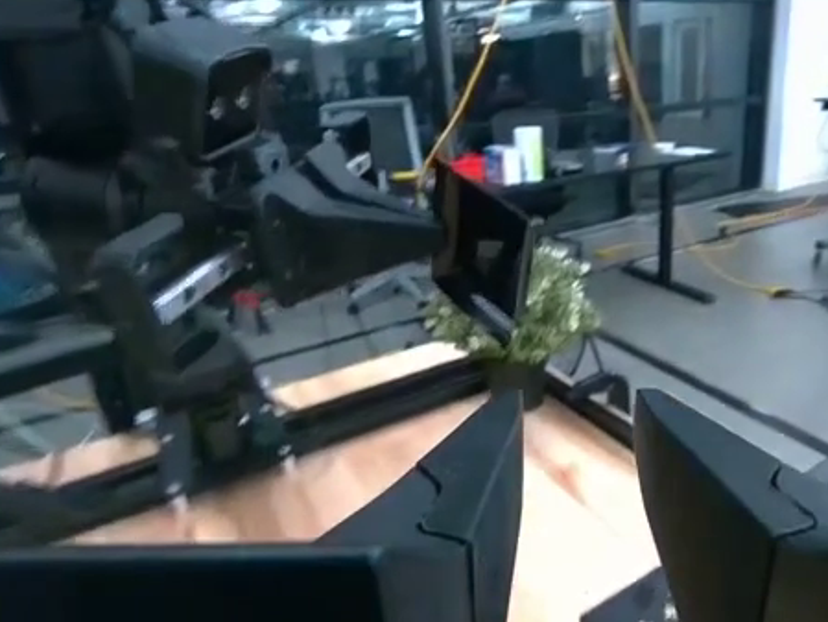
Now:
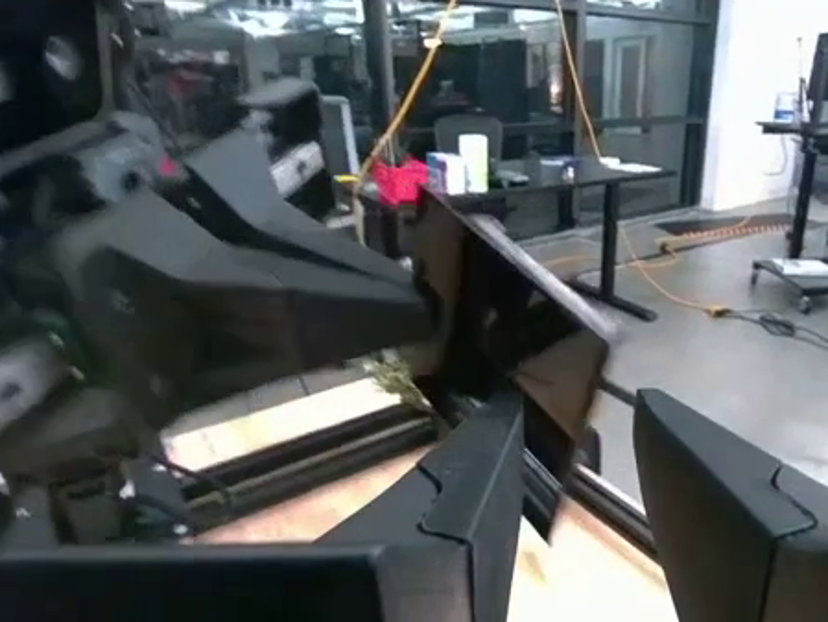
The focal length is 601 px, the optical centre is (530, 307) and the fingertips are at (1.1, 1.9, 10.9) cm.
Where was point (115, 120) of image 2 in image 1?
[262, 134]
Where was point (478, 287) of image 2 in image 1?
[473, 223]
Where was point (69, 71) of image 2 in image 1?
[243, 104]
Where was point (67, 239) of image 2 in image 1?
[259, 190]
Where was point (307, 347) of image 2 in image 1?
[371, 257]
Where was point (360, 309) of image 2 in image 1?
[403, 231]
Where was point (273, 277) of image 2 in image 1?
[356, 214]
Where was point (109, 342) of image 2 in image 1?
[268, 247]
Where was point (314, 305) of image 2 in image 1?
[378, 229]
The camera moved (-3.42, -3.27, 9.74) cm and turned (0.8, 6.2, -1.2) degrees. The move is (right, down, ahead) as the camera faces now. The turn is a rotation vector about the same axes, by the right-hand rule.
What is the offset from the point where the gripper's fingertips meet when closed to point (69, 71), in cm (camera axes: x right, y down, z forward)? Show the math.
Match in image 1: (243, 104)
Lens distortion: small
With the camera's turn undone = (243, 104) rotated by (-0.8, -6.2, 1.2) degrees = (165, 94)
Disparity in x = 165 - 69 = 96 px
Pixels from centre = 165 - 530 = -365 px
Depth = (focal length · move right - pixels from centre · move ahead) / disparity = (601 · (-3.42) - (-365) · 9.74) / 96 = (-2055.42 - (-3555.1)) / 96 = 1499.68 / 96 = 15.6 cm
Right of the camera ≈ -12.2 cm
Down from the camera ≈ -6.2 cm
From the fingertips = (right, down, depth) - fingertips = (-12.2, -6.2, 15.6) - (1.1, 1.9, 10.9) = (-13.3, -8.1, 4.7) cm
Would the fingertips close on that exact spot? no
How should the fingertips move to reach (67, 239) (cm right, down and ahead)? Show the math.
Match in image 1: (259, 190)
Lens distortion: small
With the camera's turn undone = (259, 190) rotated by (-0.8, -6.2, 1.2) degrees = (180, 186)
Disparity in x = 180 - 67 = 113 px
Pixels from centre = 180 - 530 = -350 px
Depth = (focal length · move right - pixels from centre · move ahead) / disparity = (601 · (-3.42) - (-350) · 9.74) / 113 = (-2055.42 - (-3409)) / 113 = 1353.58 / 113 = 12.0 cm
Right of the camera = (x - centre x) · depth / focal length = (67 - 530) · 12.0 / 601 = -9.2 cm
Down from the camera = (y - centre y) · depth / focal length = (239 - 307) · 12.0 / 601 = -1.4 cm
From the fingertips = (right, down, depth) - fingertips = (-9.2, -1.4, 12.0) - (1.1, 1.9, 10.9) = (-10.3, -3.3, 1.1) cm
Would the fingertips close on that exact spot? no
